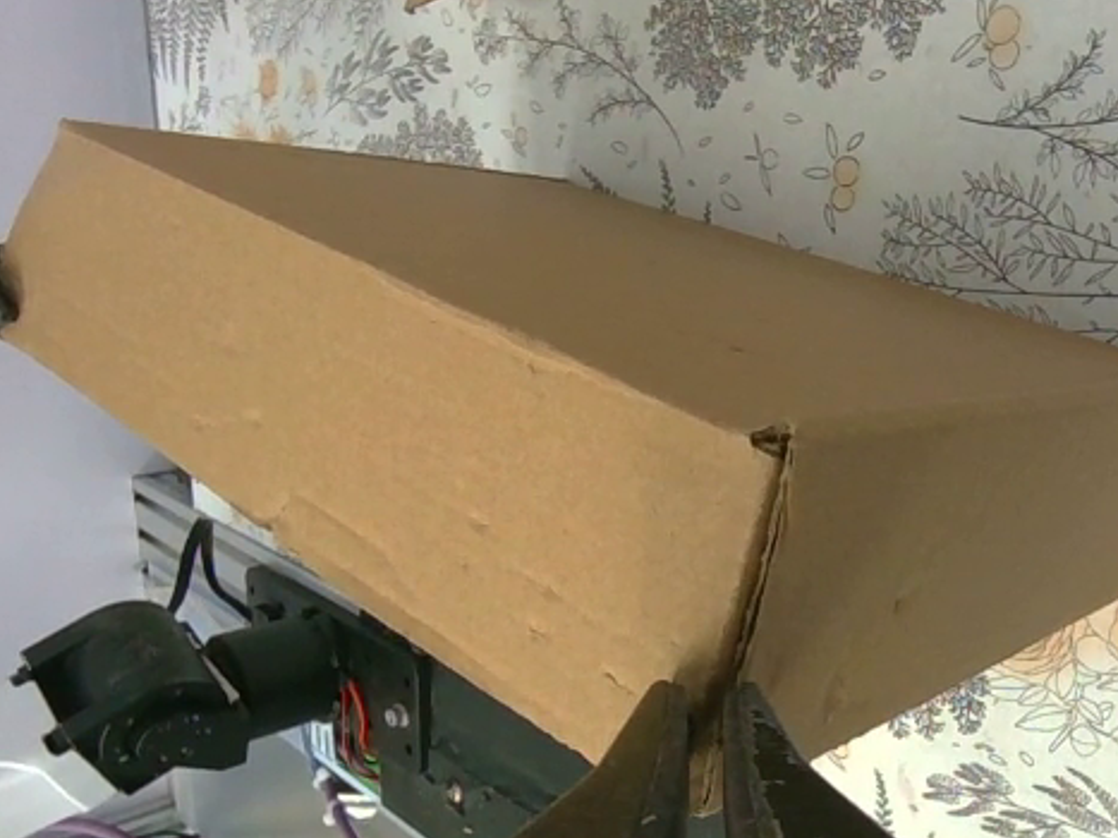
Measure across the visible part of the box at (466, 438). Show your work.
True size ≈ 28.5 cm
Endpoints: (23, 309), (1080, 618)
Apparent size = sqrt((1080 - 23)^2 + (618 - 309)^2) = 1101 px
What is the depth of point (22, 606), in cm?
75.8
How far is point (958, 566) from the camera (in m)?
0.182
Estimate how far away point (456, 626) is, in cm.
17.7
